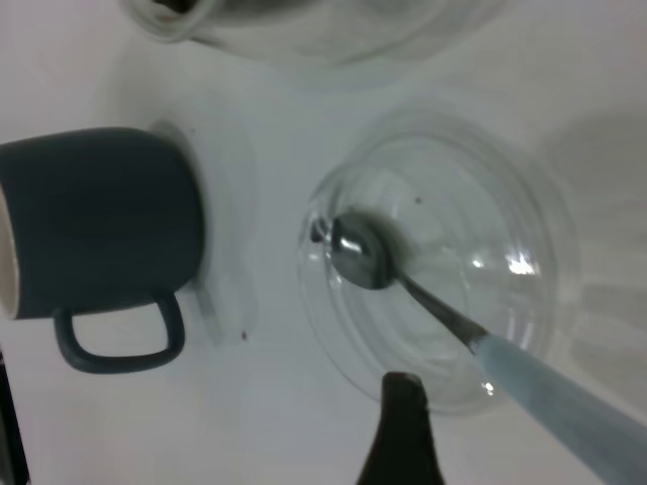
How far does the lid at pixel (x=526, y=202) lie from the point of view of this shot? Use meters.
The depth is 0.163 meters.
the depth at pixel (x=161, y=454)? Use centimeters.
Roughly 41.2 centimeters.
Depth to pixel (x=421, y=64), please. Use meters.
Close to 0.183 meters.
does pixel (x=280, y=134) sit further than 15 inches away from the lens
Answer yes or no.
No
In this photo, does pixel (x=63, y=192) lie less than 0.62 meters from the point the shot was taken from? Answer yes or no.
Yes
